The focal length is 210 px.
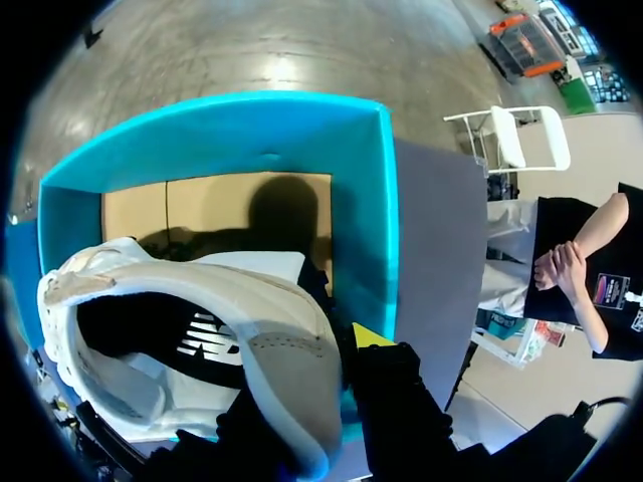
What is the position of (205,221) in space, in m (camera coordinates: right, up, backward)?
(-0.154, 0.030, -0.215)

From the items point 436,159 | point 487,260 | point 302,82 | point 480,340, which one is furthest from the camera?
point 480,340

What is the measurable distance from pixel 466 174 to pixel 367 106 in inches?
12.07

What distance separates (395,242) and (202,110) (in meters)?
0.148

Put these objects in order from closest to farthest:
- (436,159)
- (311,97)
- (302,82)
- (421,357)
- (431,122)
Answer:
(311,97) → (436,159) → (421,357) → (302,82) → (431,122)

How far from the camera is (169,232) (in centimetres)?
20.2

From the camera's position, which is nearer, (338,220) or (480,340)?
(338,220)

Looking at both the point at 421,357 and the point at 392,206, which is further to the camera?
the point at 421,357

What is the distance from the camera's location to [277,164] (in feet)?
0.676

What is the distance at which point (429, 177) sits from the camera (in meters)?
0.299

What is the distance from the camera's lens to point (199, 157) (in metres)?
0.154

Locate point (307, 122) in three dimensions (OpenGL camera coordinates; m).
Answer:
(-0.019, 0.086, -0.127)

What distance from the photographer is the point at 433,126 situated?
1.162 metres

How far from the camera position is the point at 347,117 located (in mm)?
124

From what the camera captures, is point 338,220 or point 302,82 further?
point 302,82

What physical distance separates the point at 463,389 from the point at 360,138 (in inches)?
85.76

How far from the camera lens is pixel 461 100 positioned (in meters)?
1.224

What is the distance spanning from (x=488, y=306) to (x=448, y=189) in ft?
1.700

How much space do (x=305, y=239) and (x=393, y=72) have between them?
4.897ft

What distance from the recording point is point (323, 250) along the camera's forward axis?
25.8 cm

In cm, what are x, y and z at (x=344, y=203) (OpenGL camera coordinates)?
(0.8, 4.3, -20.6)

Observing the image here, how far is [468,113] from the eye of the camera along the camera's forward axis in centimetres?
104.2
